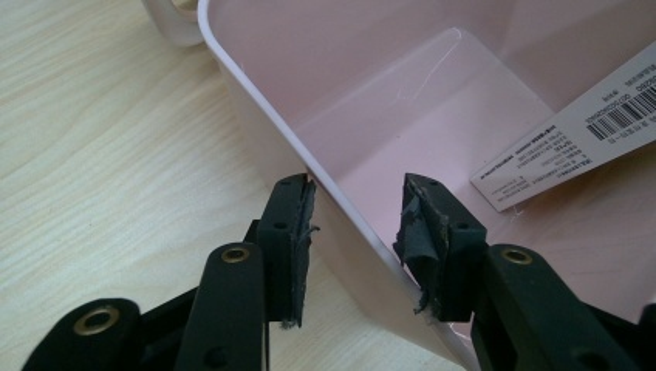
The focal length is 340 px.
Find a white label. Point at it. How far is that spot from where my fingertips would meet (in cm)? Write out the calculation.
Where the fingertips would meet: pixel (356, 207), depth ≈ 11.4 cm
White label: pixel (571, 122), depth ≈ 16.0 cm
Ahead = object depth - fingertip depth = 16.0 - 11.4 = 4.6 cm
Right of the fingertips ≈ 10.7 cm
Down from the fingertips ≈ -3.8 cm
Straight-line distance = √(ahead² + right² + down²) = √(4.6² + 10.7² + (-3.8)²) = 12.3 cm
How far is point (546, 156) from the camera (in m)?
0.178
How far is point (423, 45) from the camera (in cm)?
26.6
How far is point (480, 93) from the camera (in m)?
0.257
